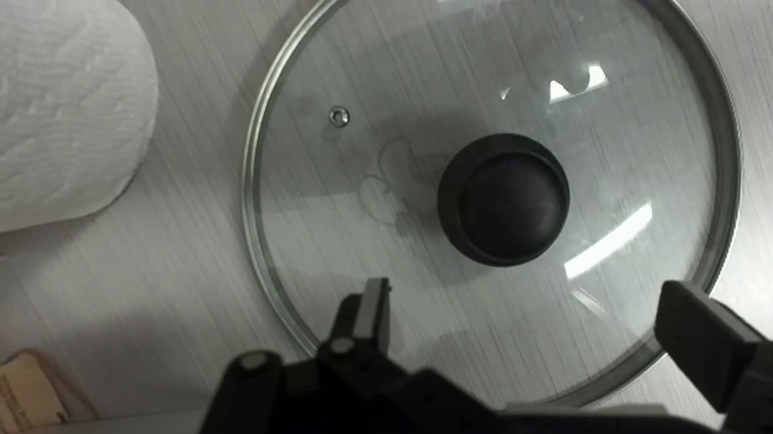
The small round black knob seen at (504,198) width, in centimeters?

~5.5 centimeters.

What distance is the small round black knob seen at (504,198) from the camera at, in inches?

~7.7 inches.

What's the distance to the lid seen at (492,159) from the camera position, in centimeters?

~19.8 centimeters.

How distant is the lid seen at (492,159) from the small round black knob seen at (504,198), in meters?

~0.017 meters.

